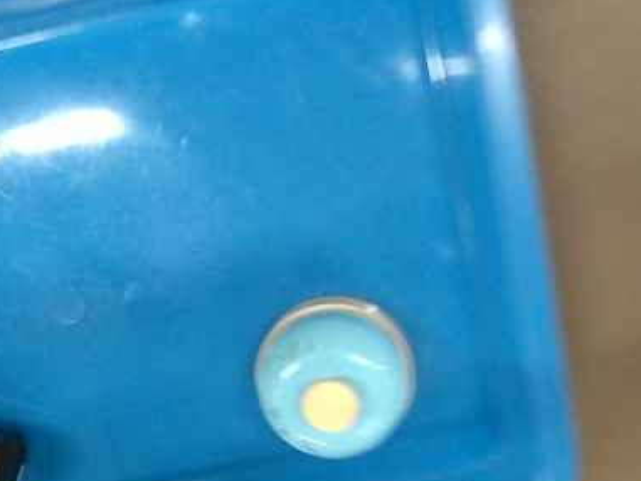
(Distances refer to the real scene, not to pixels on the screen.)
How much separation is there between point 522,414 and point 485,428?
24 mm

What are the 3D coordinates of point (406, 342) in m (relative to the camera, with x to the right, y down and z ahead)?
(0.037, 0.043, 0.272)

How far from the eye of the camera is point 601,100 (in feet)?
0.838

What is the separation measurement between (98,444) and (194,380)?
0.054 m

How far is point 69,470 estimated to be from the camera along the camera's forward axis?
294mm

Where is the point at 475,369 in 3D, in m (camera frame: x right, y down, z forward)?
(0.066, 0.055, 0.271)

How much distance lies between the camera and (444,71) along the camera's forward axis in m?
0.254

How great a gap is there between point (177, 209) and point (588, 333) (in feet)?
0.589

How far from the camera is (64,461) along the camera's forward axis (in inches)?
11.54

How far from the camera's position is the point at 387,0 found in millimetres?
256

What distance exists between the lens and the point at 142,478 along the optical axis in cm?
29.2

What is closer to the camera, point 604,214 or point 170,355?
point 604,214

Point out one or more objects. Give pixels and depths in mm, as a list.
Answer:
- blue bell (332,380): 237 mm

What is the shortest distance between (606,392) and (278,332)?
0.472 ft

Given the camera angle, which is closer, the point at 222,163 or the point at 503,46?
the point at 503,46

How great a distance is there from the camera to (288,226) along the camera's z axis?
0.887 ft

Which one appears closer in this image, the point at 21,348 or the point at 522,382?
the point at 522,382

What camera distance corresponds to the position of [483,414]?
273mm
